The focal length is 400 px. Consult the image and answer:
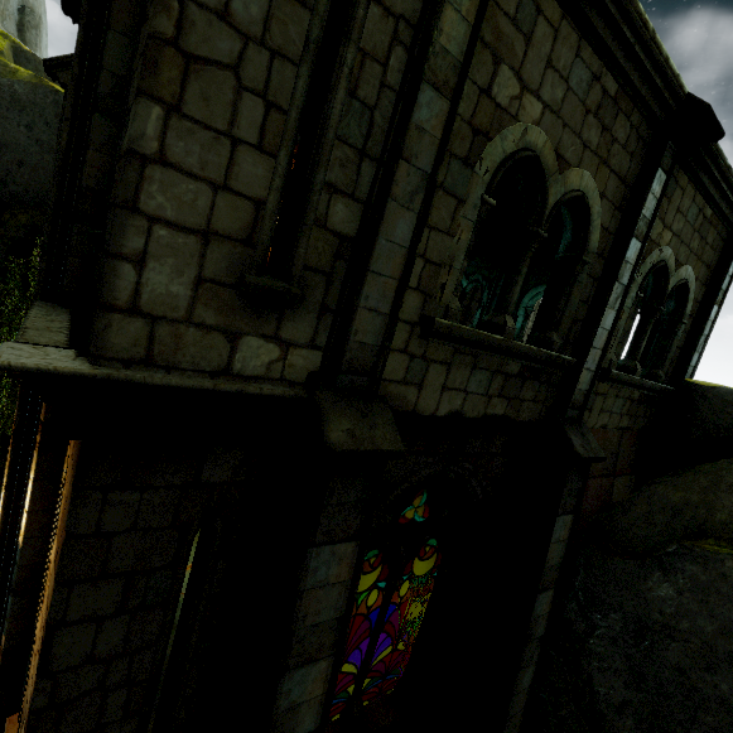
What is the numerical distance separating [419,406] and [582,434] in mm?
2908

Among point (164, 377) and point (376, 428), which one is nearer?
point (164, 377)

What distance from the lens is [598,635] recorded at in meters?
5.94

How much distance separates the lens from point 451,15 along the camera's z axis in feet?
10.1

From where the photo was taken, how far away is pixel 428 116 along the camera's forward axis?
321 cm

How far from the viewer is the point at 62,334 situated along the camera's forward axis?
2891 millimetres

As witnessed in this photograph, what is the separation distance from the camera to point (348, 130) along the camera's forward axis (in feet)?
9.77

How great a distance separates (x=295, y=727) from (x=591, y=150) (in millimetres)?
6447

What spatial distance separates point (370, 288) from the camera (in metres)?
3.37

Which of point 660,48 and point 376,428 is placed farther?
point 660,48

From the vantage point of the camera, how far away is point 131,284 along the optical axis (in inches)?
97.5

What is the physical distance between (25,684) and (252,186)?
548 centimetres

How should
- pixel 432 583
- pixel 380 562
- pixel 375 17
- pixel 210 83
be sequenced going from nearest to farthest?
1. pixel 210 83
2. pixel 375 17
3. pixel 432 583
4. pixel 380 562

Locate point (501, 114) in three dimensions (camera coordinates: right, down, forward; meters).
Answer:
(1.20, -2.27, 3.60)

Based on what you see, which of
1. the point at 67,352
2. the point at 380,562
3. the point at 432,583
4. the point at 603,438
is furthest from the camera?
the point at 380,562

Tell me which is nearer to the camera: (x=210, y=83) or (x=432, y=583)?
(x=210, y=83)

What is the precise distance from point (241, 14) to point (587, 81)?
3.55 metres

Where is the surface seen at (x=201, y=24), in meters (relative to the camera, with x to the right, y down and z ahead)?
(-0.96, -1.99, 2.30)

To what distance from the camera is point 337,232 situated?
10.4 ft

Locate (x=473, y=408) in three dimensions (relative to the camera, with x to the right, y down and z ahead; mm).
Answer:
(1211, 469, 4619)

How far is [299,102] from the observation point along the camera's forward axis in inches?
107

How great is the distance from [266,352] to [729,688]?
6639mm

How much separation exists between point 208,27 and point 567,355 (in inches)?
201
